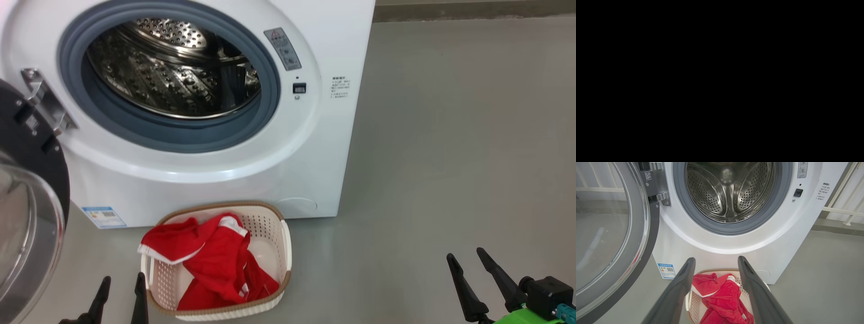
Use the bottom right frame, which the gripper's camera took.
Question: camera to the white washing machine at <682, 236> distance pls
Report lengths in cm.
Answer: 38.1

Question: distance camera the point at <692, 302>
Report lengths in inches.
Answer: 14.8

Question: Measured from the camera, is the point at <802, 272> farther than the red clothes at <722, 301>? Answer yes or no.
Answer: yes

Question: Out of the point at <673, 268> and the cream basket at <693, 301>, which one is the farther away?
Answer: point at <673, 268>

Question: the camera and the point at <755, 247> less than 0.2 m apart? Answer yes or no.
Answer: no

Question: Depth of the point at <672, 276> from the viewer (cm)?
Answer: 51.8

